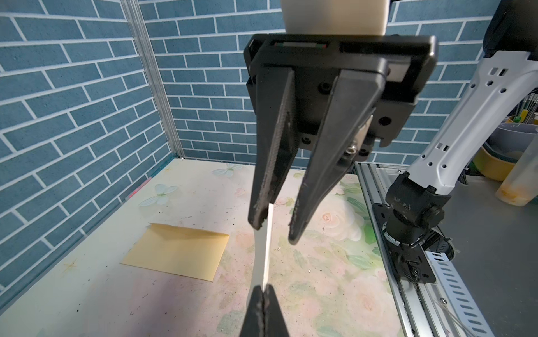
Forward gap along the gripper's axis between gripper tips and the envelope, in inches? 10.5 inches
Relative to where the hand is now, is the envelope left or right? left
